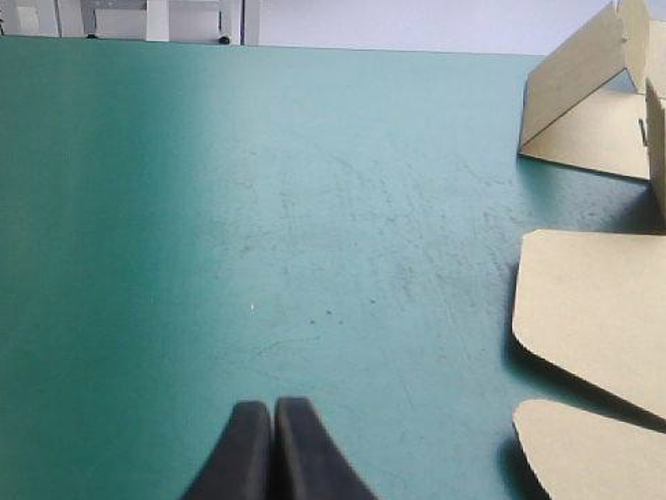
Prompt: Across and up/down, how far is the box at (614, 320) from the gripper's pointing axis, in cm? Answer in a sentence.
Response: In gripper coordinates, pointing the fingers straight at the box at (614, 320) calls for a shift of 21.4 cm to the right and 10.5 cm down.

